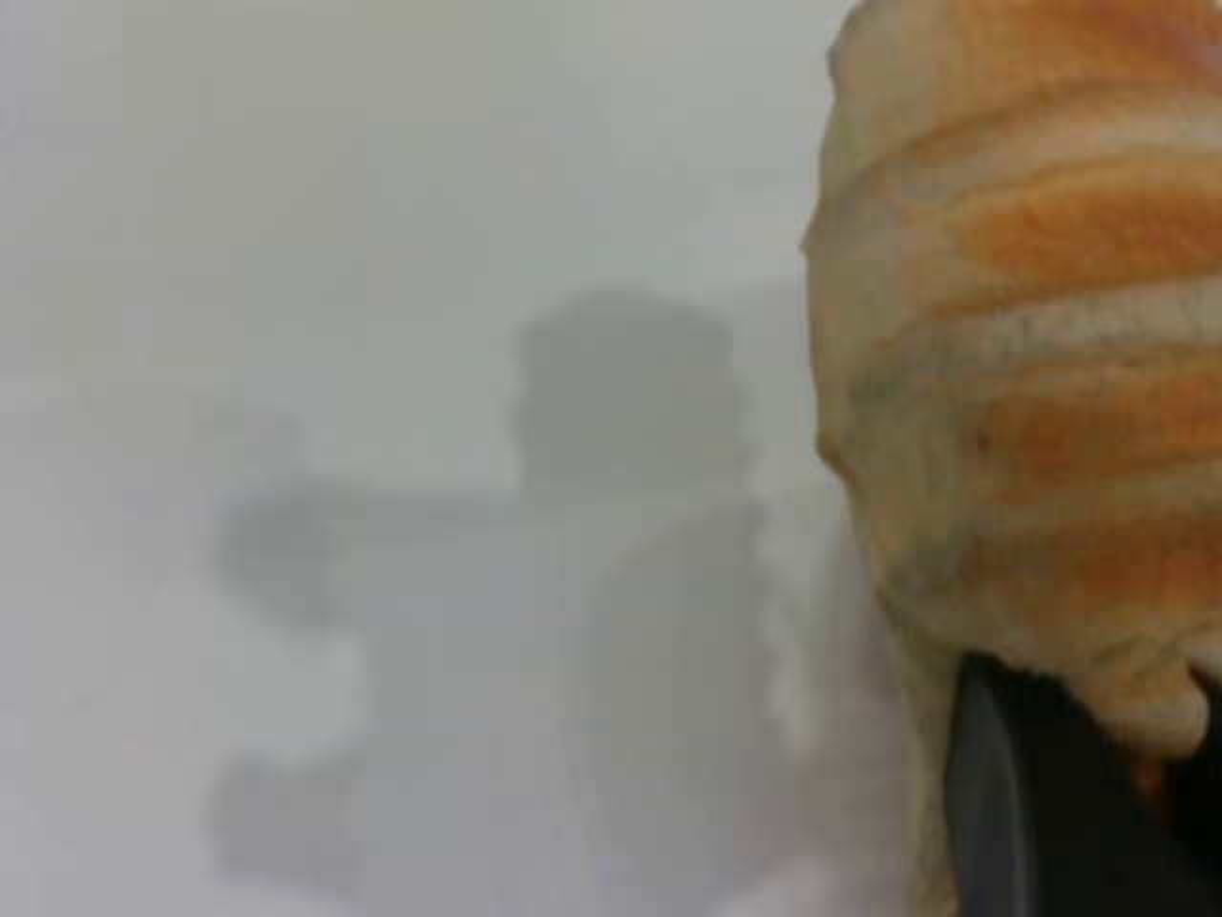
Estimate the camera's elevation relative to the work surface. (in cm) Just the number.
29.6
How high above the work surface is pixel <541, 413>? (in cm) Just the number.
0.0
